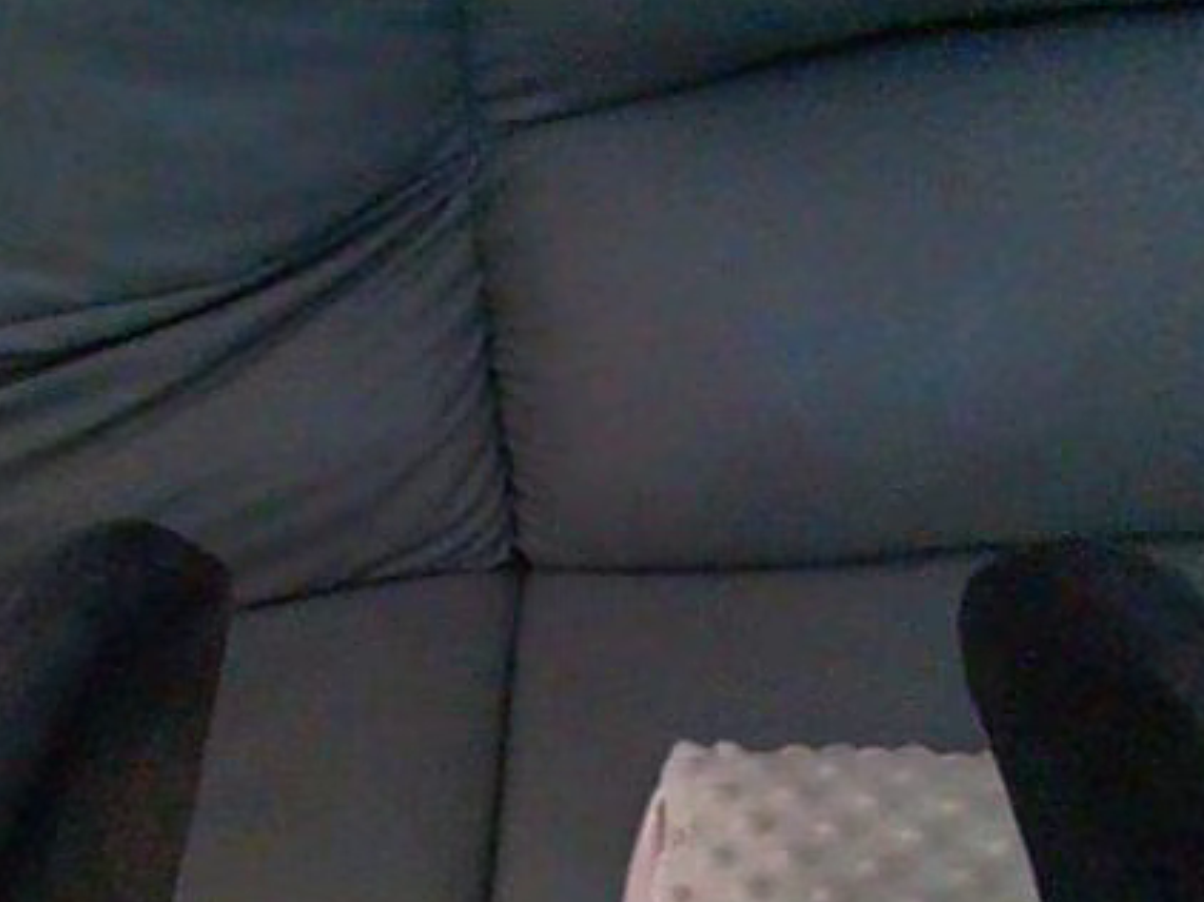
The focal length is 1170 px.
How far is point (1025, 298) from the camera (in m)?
0.56
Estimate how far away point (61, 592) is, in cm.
8.4
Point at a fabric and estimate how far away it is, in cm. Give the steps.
Position in the image: (948, 289)
Endpoints: (950, 32), (980, 542)
Apparent span = √((980 − 950)² + (542 − 32)²) = 511 px
Real span ≈ 25.0 cm
Distance = focal length × real span / apparent span = 1170 × 25.0 / 511 = 57.2 cm
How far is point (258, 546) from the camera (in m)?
0.63
